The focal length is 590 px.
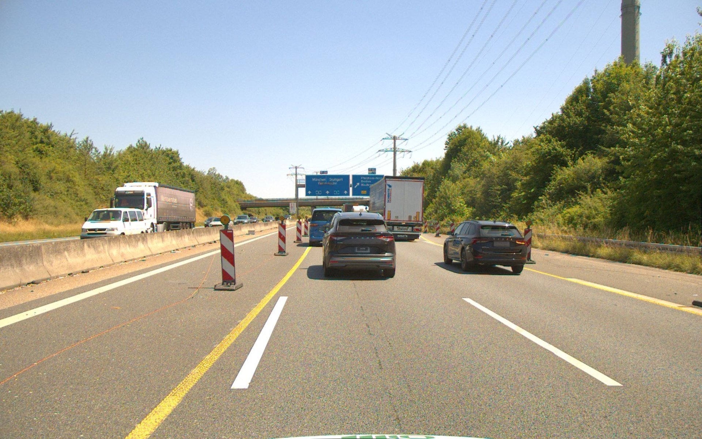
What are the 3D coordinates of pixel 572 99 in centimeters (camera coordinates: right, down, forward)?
(1756, -902, 4812)

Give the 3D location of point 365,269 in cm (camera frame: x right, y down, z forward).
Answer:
(21, 123, 1419)

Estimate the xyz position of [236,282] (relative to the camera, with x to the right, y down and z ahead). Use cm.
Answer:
(-252, 133, 1241)

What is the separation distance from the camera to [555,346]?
7160 mm

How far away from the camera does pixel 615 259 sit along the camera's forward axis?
78.1 feet

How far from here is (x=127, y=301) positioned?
10389mm

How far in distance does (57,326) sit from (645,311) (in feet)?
30.6

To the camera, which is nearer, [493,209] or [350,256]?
[350,256]

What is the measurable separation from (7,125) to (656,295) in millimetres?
71349

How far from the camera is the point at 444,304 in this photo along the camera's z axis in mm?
10470

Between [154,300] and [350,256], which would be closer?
[154,300]

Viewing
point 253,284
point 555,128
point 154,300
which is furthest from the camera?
point 555,128

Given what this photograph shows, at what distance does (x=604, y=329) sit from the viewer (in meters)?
8.37

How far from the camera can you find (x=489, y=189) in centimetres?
5598

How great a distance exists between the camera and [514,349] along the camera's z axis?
6911 mm

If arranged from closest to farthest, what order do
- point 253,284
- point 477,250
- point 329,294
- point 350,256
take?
point 329,294
point 253,284
point 350,256
point 477,250

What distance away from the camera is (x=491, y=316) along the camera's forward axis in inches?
368

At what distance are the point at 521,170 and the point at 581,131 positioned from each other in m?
8.61

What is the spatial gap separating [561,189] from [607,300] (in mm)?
31425

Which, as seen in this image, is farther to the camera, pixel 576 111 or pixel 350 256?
pixel 576 111

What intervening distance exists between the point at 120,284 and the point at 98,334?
5547 mm

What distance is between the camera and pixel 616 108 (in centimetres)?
4307

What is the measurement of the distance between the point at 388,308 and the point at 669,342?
4.21 m
